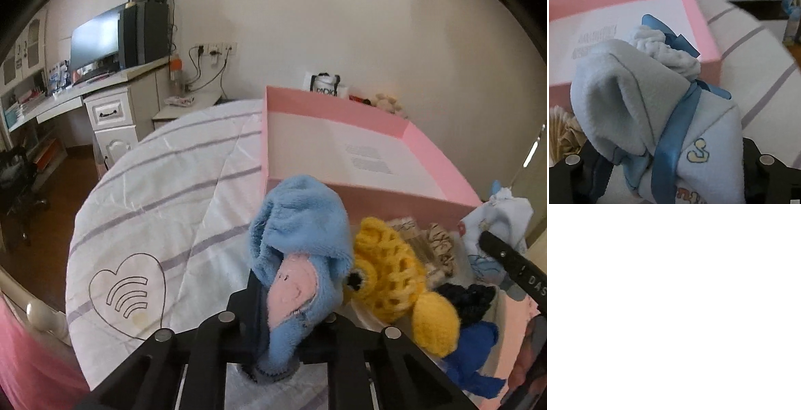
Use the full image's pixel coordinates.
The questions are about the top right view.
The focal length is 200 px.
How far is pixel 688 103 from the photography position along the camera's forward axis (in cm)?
9.6

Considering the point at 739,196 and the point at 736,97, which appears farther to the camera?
the point at 736,97

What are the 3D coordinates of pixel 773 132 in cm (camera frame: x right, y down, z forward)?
(8.1, 2.8, 15.5)

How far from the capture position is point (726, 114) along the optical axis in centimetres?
9.3

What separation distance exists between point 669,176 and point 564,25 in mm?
330

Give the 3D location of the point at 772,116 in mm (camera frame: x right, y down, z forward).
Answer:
(85, 15, 164)

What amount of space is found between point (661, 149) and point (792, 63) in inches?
7.49

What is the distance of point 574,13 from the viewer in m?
0.316

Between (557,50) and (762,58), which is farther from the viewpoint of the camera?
(557,50)

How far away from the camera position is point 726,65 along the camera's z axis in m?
0.205

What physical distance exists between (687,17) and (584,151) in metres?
0.235

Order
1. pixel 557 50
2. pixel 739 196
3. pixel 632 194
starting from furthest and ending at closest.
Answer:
1. pixel 557 50
2. pixel 632 194
3. pixel 739 196

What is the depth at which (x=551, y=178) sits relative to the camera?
0.066m

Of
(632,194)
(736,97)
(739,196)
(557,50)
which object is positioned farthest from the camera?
(557,50)

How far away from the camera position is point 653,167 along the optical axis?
0.085m

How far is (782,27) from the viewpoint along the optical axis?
3.448ft

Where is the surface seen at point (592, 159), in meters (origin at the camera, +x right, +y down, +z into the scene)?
(-0.036, 0.026, 0.082)

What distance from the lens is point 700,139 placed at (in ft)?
0.280

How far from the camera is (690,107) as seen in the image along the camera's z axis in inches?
3.73

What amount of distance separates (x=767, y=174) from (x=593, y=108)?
0.240 feet

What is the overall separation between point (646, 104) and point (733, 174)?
0.045 meters

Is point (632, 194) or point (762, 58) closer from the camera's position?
point (632, 194)

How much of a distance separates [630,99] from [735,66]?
153 millimetres
